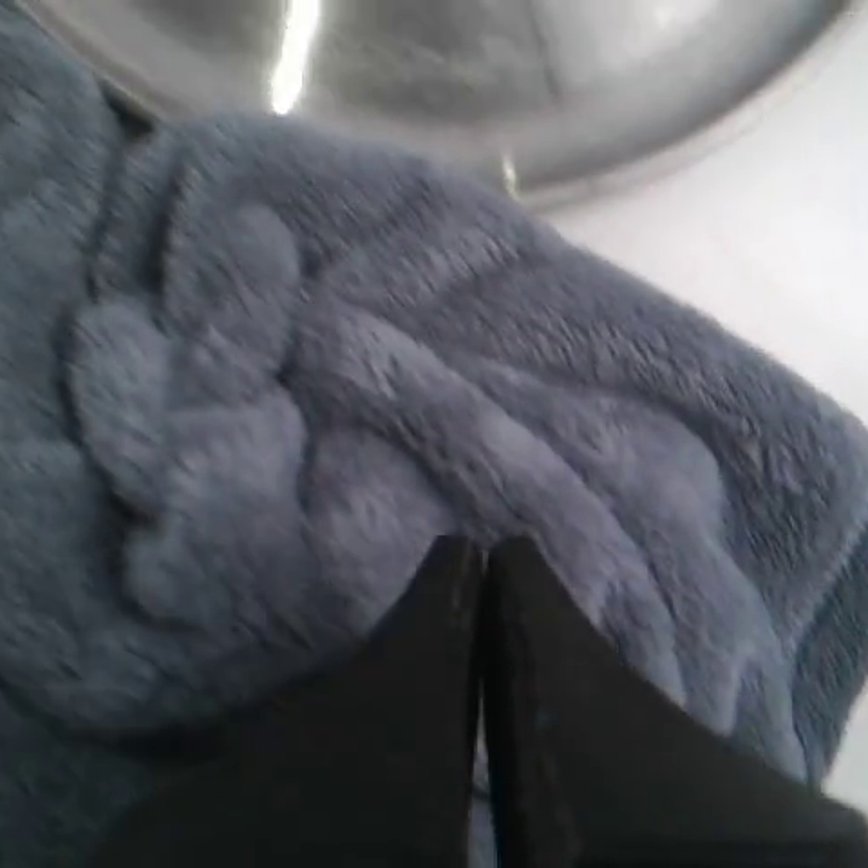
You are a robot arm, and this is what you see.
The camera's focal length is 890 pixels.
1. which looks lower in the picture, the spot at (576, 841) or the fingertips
The spot at (576, 841)
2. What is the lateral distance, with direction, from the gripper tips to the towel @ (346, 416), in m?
Left by 0.025 metres
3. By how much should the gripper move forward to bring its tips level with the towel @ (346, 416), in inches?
About 2.3 inches
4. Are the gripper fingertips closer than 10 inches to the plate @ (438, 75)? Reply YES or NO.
YES
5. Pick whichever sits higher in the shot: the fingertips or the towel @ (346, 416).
The towel @ (346, 416)
